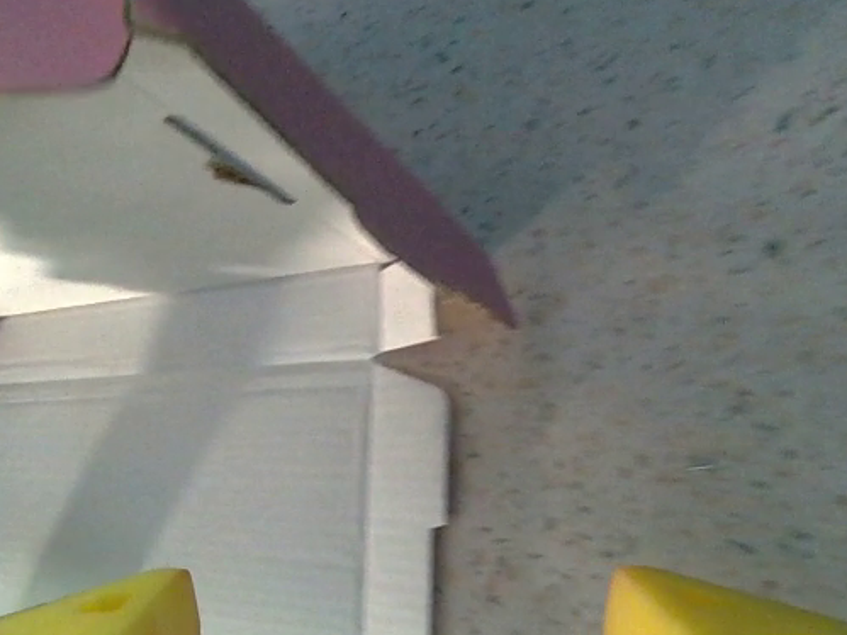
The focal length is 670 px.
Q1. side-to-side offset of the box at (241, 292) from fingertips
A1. Left 5.1 cm

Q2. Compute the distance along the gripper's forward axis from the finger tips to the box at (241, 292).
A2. 13.7 cm

